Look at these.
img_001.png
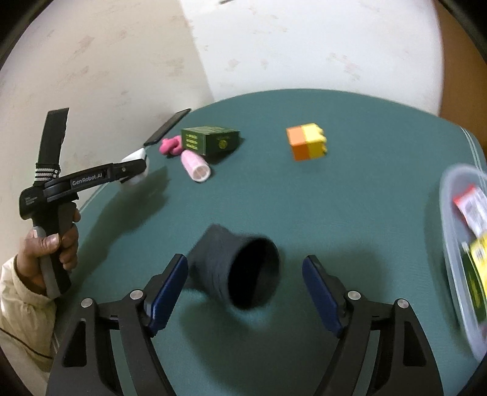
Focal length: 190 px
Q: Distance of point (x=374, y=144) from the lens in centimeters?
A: 18.7
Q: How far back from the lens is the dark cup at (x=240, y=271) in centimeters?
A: 15.1
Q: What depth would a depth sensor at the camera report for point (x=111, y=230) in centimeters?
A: 24.0
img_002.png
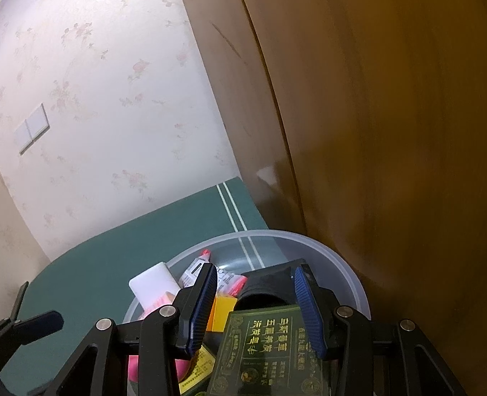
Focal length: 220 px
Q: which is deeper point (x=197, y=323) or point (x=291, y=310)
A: point (x=291, y=310)
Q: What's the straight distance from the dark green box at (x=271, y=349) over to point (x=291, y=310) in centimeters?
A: 2.6
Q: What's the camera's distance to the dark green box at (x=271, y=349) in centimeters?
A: 10.0
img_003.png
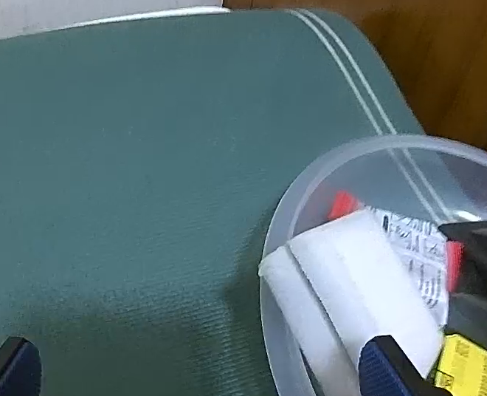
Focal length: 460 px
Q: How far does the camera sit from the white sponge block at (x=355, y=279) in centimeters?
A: 14.1
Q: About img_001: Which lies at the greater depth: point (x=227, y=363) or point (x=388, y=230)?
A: point (x=388, y=230)
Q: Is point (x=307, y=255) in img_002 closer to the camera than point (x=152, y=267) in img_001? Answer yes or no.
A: no
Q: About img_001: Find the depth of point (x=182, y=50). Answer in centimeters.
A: 45.1
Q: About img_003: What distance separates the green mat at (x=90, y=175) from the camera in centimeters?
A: 20.7
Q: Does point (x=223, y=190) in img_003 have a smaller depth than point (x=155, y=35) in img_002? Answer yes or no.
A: yes
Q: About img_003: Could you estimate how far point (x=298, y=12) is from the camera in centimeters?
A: 32.1
